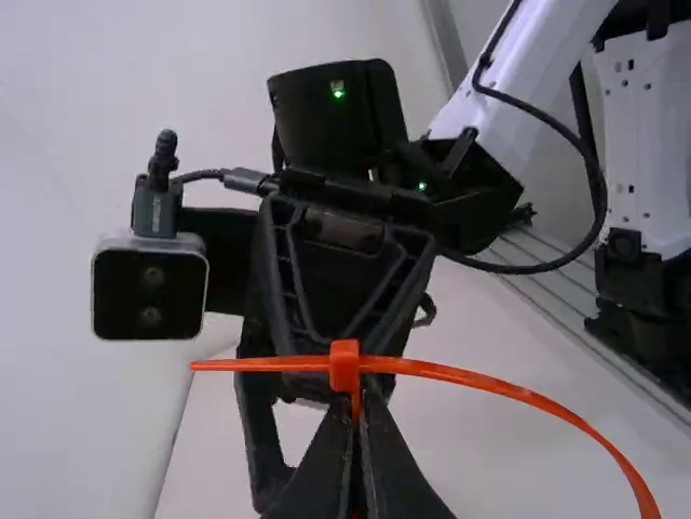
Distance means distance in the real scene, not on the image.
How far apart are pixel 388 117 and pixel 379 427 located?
20.5cm

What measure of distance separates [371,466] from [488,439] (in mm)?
511

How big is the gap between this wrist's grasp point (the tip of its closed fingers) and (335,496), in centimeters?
3.9

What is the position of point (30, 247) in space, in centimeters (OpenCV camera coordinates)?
(-51.4, -2.6, 66.1)

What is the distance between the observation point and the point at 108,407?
0.658 m

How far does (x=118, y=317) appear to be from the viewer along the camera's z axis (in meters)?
0.165

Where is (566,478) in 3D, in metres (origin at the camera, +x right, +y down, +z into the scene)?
(0.221, 0.225, 0.437)

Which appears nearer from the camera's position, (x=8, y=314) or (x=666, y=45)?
(x=666, y=45)

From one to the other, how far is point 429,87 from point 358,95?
69.6cm

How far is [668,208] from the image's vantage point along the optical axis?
370mm

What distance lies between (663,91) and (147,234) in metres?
0.389

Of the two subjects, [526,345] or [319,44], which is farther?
[319,44]

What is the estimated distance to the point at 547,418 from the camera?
1.652 ft

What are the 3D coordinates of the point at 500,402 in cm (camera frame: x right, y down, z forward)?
(19.2, 18.3, 55.2)

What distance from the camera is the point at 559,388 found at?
0.534 meters

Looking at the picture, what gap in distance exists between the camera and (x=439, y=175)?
255 millimetres

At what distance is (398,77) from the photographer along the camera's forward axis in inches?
32.94

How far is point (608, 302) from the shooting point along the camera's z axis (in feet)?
1.804

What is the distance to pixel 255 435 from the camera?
5.20 inches

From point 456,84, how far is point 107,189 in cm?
71.6

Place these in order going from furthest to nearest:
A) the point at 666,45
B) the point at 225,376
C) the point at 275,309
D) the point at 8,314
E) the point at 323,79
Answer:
the point at 225,376 > the point at 8,314 > the point at 666,45 > the point at 323,79 > the point at 275,309

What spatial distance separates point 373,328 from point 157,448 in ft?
2.465

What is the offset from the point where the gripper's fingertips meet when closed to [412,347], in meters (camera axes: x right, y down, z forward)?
(0.099, 0.110, 0.629)

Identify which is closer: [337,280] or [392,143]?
[337,280]

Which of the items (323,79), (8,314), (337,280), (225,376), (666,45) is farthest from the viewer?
(225,376)

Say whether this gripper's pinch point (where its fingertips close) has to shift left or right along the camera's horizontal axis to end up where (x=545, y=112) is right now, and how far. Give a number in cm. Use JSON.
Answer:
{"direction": "right", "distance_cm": 12.8}

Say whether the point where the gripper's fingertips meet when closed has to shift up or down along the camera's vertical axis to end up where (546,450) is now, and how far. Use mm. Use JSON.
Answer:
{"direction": "down", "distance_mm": 176}
